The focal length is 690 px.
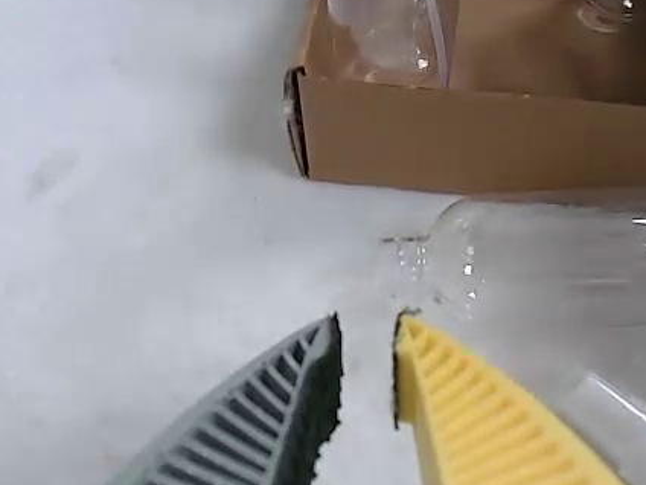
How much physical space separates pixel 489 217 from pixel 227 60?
0.426ft

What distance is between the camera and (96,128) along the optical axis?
0.867 ft

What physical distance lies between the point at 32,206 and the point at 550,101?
17.4cm

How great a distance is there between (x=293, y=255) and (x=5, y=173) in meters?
0.11

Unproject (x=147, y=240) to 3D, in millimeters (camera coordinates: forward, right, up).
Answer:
(232, -57, 1)

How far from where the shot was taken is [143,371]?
0.675 feet

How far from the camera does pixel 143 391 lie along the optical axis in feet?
0.66

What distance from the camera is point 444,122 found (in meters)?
0.20

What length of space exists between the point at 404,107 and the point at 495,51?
10.2cm

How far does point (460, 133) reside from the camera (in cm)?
20.8

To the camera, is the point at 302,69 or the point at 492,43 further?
the point at 492,43

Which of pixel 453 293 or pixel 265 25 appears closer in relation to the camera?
pixel 453 293

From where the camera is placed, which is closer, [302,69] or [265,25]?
[302,69]

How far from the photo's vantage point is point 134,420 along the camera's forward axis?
19.8 centimetres

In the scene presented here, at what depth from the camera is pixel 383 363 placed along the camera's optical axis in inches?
7.92

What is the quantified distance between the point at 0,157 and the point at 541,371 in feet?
0.66

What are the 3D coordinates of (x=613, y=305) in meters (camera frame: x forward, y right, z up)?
(0.207, 0.089, -0.020)

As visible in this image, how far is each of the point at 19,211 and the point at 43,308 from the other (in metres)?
0.04

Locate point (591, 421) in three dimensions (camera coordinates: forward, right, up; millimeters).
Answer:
(187, 74, -49)

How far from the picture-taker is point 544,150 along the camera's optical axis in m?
0.21

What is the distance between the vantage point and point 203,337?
0.690 ft
